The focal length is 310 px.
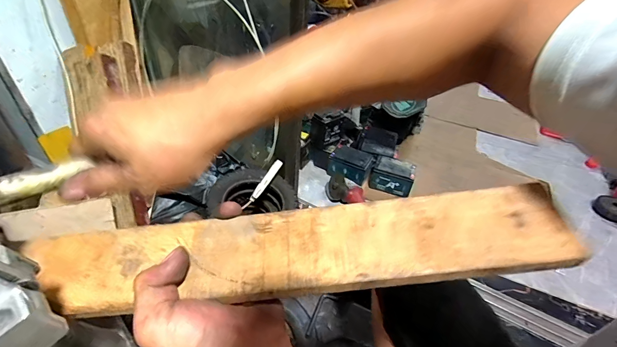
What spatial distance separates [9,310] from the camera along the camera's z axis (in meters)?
0.159

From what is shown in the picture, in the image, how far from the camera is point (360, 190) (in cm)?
109.9

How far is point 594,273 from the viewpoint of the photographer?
1013mm

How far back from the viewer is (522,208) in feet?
0.806

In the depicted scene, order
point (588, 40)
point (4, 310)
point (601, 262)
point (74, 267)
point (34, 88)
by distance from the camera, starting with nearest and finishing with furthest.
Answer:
point (4, 310), point (588, 40), point (74, 267), point (34, 88), point (601, 262)

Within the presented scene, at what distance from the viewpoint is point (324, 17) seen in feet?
7.136

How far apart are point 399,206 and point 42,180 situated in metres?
0.276

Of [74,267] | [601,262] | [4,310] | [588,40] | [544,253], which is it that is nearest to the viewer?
[4,310]

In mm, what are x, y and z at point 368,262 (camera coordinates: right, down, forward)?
(44, 65, 230)

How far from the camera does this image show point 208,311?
208 millimetres

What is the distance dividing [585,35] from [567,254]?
5.70 inches

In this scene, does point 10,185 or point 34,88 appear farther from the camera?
point 34,88

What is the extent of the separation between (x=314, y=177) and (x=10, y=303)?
110.9cm

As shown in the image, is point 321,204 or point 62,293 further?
point 321,204

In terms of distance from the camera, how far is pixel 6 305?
0.522 feet

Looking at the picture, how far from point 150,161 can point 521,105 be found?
0.295 meters

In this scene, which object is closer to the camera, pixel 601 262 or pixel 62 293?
pixel 62 293

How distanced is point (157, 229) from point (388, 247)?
191 mm

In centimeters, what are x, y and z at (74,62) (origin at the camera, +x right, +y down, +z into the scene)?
(-66.0, -31.3, 88.3)

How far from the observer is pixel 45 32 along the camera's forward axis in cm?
88.5

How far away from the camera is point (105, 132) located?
232 millimetres

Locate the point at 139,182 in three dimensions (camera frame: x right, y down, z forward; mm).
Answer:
(-128, 7, 237)

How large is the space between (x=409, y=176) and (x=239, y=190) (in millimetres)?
639
